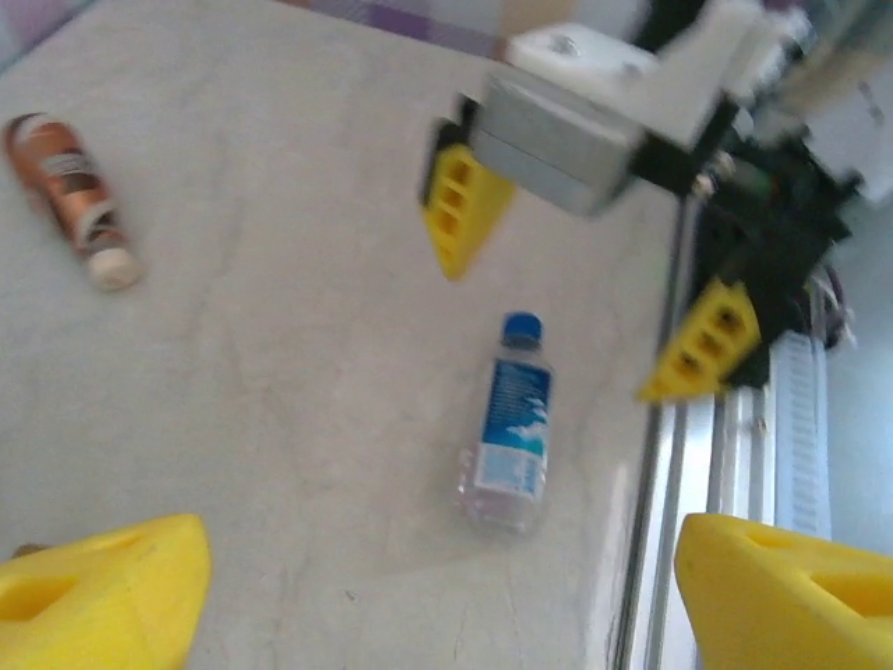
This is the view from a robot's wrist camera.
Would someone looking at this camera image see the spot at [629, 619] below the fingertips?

yes

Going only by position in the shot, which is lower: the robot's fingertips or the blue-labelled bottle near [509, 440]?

the robot's fingertips

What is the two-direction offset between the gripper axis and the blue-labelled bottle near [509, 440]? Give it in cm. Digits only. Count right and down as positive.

(+4.5, +13.9)

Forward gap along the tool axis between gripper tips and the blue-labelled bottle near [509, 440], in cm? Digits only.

21.5

